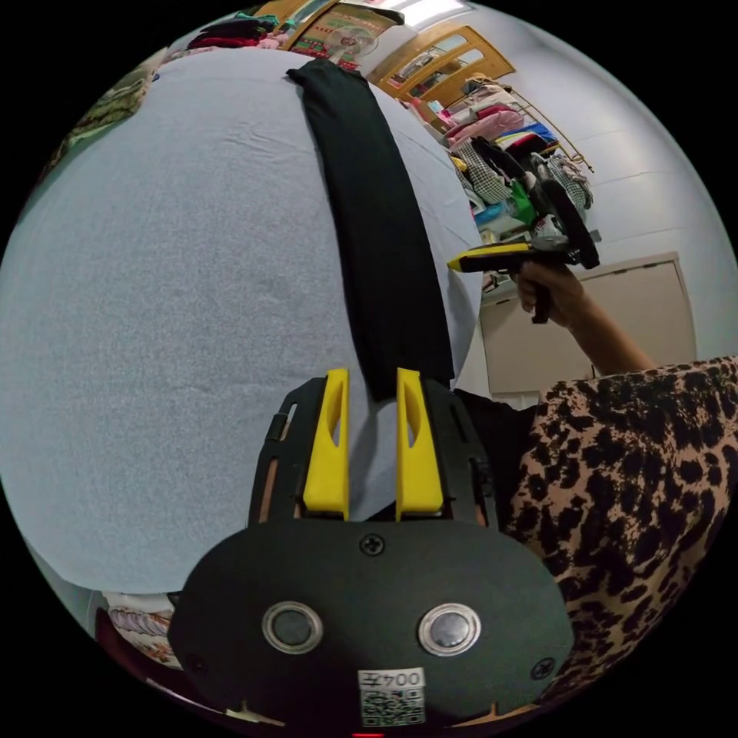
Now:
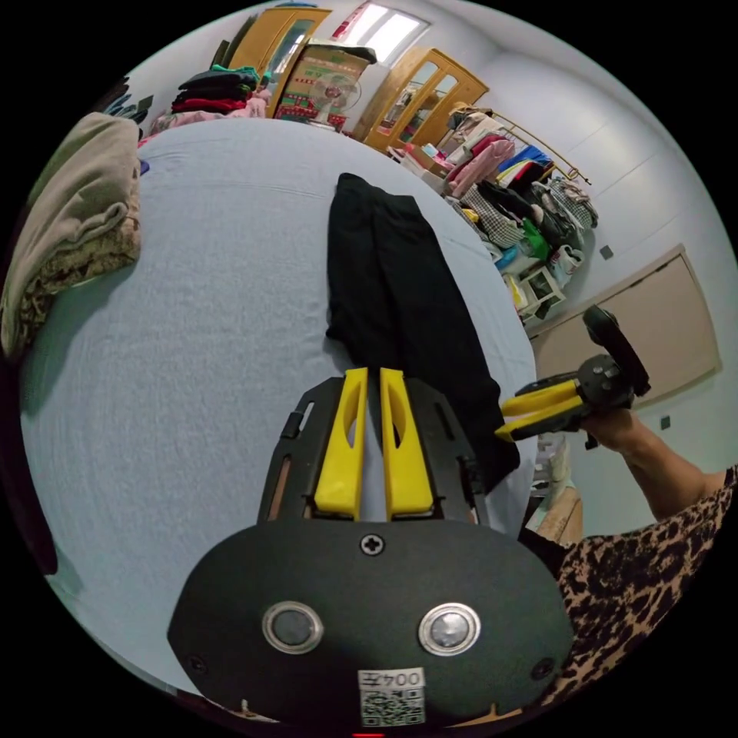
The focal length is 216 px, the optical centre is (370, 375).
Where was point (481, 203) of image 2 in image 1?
[472, 155]
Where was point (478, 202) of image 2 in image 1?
[469, 154]
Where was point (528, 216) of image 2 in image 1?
[519, 178]
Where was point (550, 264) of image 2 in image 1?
[534, 230]
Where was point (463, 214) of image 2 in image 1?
[453, 162]
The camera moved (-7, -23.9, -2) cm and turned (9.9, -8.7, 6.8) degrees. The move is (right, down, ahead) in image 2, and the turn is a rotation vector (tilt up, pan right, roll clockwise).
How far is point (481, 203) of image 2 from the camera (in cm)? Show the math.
In image 1: (472, 155)
Lens distortion: too large to triangulate
Depth ≈ 103.2 cm
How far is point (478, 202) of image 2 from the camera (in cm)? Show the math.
In image 1: (469, 154)
Lens distortion: too large to triangulate
Depth ≈ 104.8 cm
